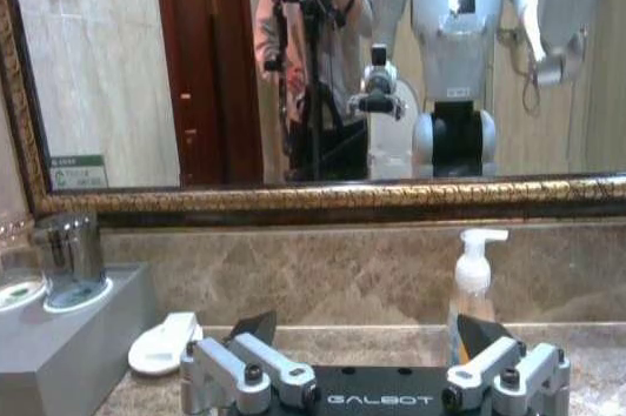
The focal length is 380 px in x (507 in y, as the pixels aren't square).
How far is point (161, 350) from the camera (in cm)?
40.0
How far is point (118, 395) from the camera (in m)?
0.377
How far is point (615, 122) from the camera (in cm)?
178.3
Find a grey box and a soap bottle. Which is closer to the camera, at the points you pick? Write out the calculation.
Grey box: pixel (44, 369), depth ~ 31.1 cm
Soap bottle: pixel (470, 299), depth ~ 34.6 cm
Depths: 31.1 < 34.6
Answer: grey box
